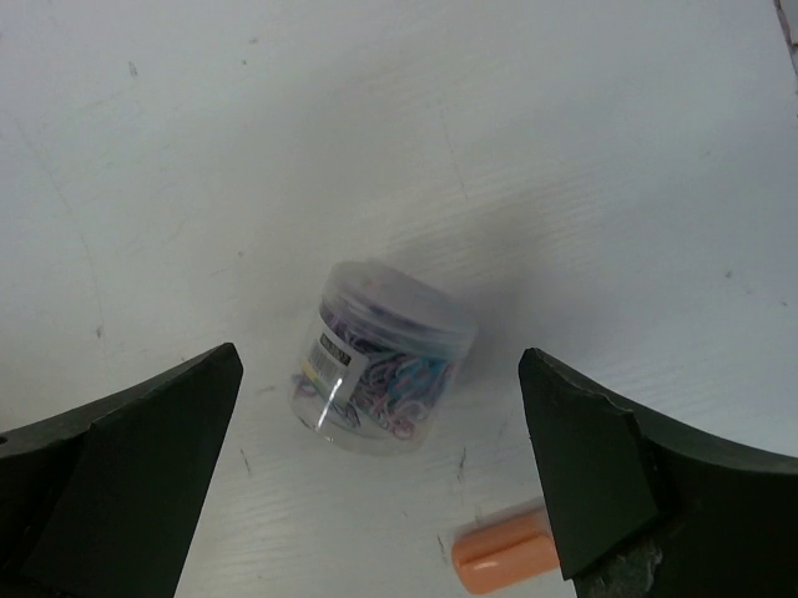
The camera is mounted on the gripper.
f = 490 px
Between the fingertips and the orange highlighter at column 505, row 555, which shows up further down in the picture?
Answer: the orange highlighter at column 505, row 555
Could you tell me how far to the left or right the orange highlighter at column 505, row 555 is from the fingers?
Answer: right: 0.051 metres
